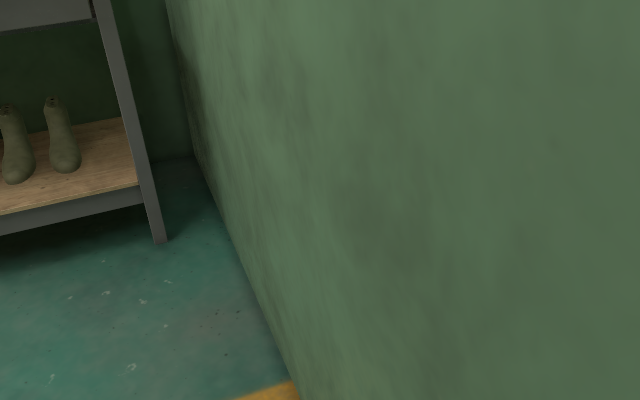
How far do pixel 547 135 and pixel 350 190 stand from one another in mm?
361

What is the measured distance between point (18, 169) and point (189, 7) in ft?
2.487

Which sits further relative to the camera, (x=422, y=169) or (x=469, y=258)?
(x=422, y=169)

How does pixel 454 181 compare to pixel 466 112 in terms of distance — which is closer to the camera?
pixel 466 112

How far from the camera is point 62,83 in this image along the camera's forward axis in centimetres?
214.5

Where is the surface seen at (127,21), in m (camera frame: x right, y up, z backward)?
(-0.695, 0.644, -2.121)

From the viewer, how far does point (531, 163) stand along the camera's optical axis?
0.354m

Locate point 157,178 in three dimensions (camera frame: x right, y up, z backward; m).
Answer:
(-0.638, 0.084, -2.309)

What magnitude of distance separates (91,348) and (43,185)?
0.563 meters

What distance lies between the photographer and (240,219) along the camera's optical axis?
1614 mm

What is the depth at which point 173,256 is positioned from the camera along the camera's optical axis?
1869 mm

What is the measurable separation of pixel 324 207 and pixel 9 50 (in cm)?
172.0

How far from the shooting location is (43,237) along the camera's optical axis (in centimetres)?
200.3

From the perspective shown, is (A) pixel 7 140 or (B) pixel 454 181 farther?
(A) pixel 7 140

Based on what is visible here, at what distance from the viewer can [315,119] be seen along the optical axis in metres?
0.745

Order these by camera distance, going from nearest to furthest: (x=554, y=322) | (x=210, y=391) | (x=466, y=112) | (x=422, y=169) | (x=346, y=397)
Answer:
(x=554, y=322)
(x=466, y=112)
(x=422, y=169)
(x=346, y=397)
(x=210, y=391)

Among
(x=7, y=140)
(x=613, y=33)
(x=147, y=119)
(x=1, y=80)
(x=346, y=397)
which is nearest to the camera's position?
(x=613, y=33)

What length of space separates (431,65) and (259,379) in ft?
3.766

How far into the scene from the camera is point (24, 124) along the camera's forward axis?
1.966 meters

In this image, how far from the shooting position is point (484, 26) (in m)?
0.366

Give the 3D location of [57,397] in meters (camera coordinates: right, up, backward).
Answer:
(-0.632, -0.476, -1.416)

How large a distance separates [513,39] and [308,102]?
434 mm

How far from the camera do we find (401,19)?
0.466 metres
